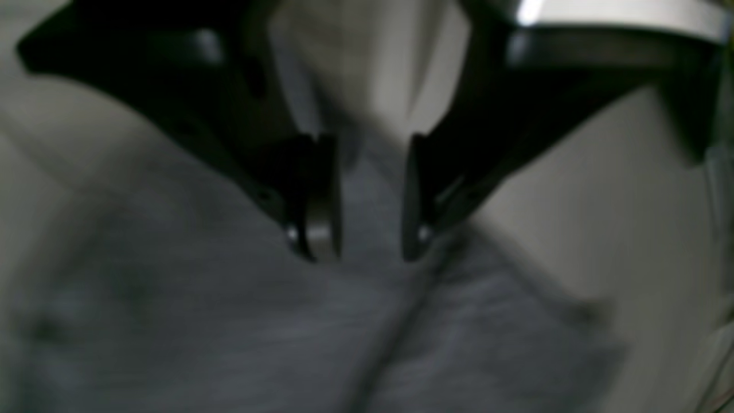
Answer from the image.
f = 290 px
The camera sees the spot at (383, 211) at a depth of 16.2 cm.
The camera sees the spot at (384, 262) at a depth of 16.4 cm.
The camera sees the spot at (414, 326) at a depth of 17.6 cm.
The camera sees the spot at (663, 152) at a depth of 33.4 cm.
The camera sees the spot at (535, 301) at a depth of 23.0 cm.
